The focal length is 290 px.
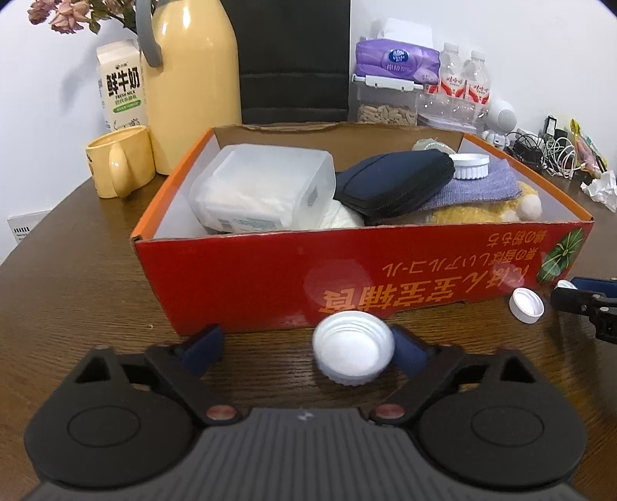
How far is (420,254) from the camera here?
135 mm

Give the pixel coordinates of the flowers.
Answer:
[64, 15]

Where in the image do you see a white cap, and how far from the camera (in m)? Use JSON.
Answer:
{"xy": [354, 353], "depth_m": 0.132}

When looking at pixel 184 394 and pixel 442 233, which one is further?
pixel 442 233

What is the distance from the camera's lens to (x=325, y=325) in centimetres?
14.5

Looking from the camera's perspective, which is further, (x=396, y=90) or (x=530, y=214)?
(x=396, y=90)

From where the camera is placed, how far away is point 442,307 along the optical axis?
7.02 inches

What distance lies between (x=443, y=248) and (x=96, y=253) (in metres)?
0.286

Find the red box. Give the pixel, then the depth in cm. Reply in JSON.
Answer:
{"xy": [246, 278], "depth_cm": 13.0}

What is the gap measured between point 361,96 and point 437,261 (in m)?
0.379

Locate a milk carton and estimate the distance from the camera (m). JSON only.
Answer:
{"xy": [122, 87], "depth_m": 0.337}

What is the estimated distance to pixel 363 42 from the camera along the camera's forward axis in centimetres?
36.5

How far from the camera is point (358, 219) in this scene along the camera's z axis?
0.200 meters

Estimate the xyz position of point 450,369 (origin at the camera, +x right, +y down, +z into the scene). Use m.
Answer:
(0.044, 0.034, 0.076)

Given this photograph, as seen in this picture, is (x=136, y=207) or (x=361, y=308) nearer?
(x=361, y=308)

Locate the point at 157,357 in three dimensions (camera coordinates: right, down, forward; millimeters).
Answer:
(-49, 33, 81)

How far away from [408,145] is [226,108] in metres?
0.242

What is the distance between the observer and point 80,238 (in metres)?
0.245

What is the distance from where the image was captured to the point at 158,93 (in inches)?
11.23

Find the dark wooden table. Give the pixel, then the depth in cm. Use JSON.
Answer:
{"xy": [77, 278], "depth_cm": 19.6}

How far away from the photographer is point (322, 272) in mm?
134

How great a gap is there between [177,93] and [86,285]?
0.816ft
